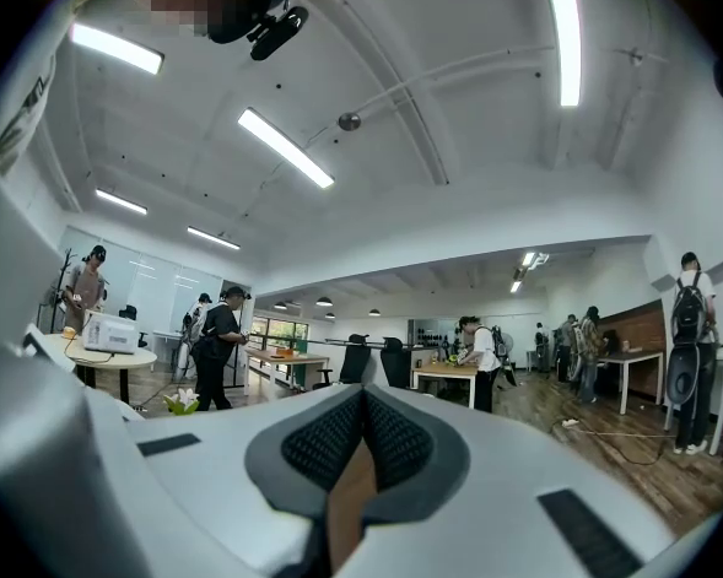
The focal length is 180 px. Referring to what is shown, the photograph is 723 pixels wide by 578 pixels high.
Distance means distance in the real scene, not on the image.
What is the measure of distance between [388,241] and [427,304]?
3.541 m

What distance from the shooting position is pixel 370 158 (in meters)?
2.413

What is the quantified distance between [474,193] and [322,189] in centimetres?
251.0

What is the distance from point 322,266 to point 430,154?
8.735ft

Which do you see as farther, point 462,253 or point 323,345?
point 323,345

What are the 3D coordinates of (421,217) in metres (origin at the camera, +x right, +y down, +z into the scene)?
(0.880, -1.054, 2.562)

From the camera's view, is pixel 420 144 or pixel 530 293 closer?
pixel 420 144

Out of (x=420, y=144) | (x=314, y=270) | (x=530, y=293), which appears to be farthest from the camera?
(x=530, y=293)

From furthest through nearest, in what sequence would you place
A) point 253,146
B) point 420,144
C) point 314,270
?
point 314,270, point 253,146, point 420,144

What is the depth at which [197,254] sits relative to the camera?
148.97 inches

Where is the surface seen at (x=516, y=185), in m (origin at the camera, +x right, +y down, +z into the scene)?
(2.004, -1.366, 1.810)

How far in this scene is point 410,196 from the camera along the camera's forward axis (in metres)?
2.745

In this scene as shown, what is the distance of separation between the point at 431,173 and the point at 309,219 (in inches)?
108.13

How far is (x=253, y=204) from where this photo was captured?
3486 millimetres

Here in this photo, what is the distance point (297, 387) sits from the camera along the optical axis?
121.29 inches

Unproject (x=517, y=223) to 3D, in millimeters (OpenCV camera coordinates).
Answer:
(1859, -795, 1759)

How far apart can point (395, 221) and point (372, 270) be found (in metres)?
0.868

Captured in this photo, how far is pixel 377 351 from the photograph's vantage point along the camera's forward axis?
92.86 inches

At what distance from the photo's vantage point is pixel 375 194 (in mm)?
3151

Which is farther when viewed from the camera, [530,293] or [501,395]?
[530,293]

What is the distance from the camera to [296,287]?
13.419 ft

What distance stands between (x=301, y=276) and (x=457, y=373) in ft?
11.327

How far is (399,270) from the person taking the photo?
2732 mm
